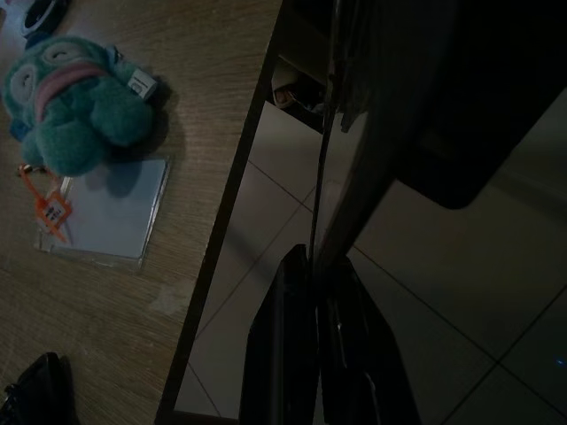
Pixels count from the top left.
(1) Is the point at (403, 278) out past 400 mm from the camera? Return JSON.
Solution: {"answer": true}
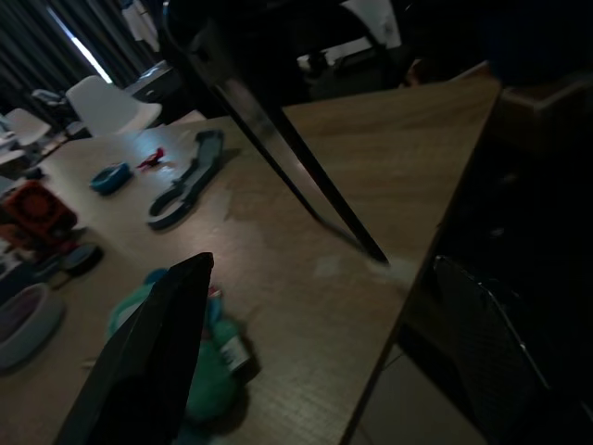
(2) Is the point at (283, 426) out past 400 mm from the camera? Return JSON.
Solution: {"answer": false}
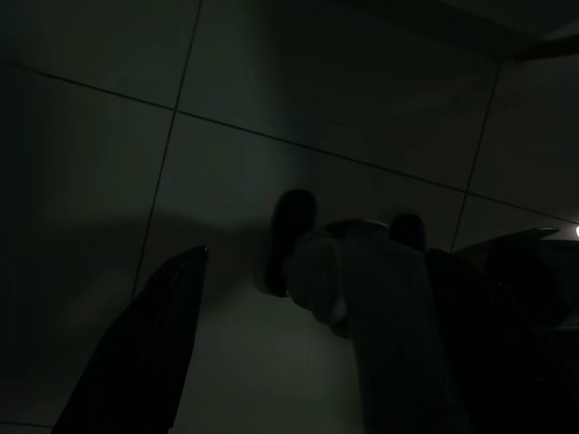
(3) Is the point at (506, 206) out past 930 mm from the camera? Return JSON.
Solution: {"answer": false}
